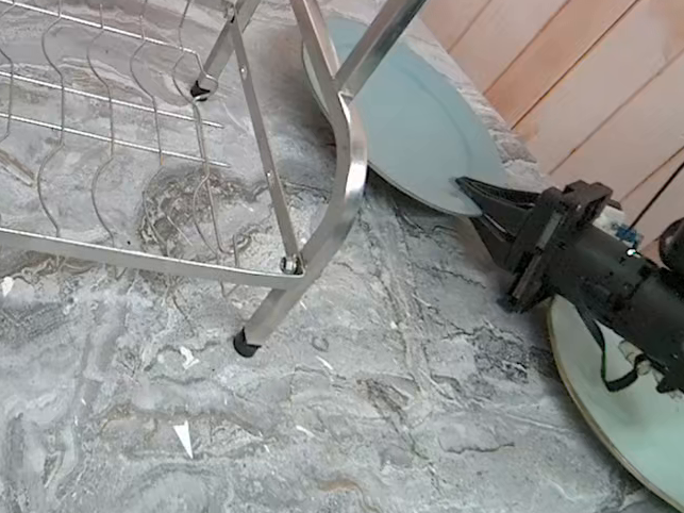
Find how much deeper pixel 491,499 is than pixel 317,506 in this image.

8.3 centimetres.

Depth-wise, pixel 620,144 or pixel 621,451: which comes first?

Pixel 621,451.

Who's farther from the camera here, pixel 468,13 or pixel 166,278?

Pixel 468,13.

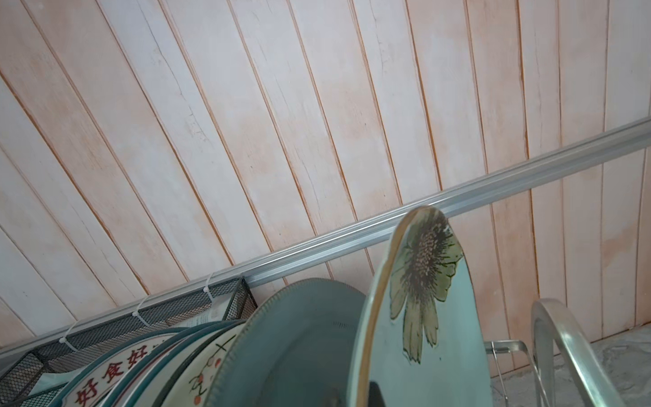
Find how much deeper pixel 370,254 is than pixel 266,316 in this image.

33.1 centimetres.

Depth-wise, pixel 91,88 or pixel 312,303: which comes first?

Pixel 312,303.

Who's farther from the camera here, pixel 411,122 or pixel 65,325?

Pixel 65,325.

